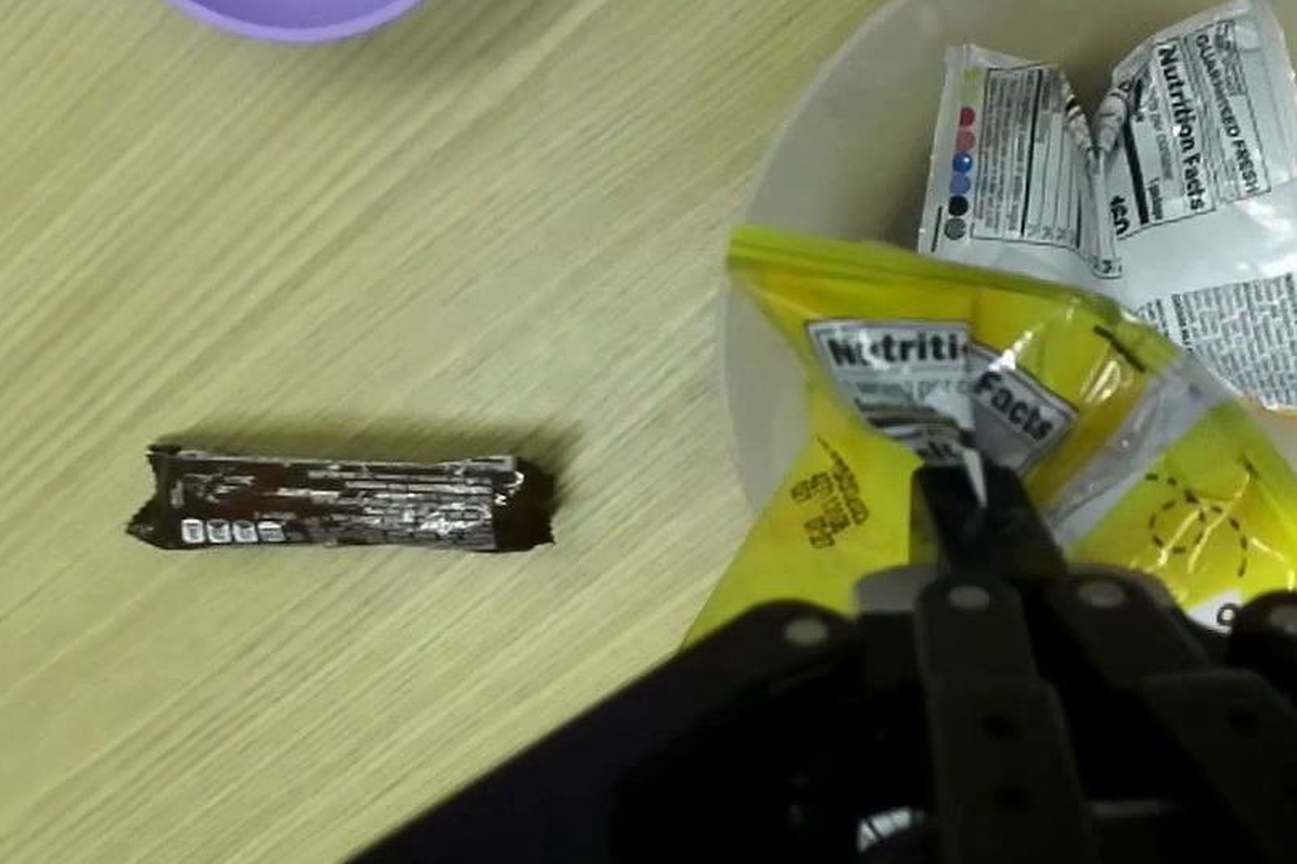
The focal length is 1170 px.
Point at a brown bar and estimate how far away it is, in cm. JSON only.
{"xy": [228, 502], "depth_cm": 37.2}
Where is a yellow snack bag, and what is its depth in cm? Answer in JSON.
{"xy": [962, 358], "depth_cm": 17.9}
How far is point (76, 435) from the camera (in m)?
0.392
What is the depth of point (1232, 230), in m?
0.310
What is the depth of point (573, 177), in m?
0.355
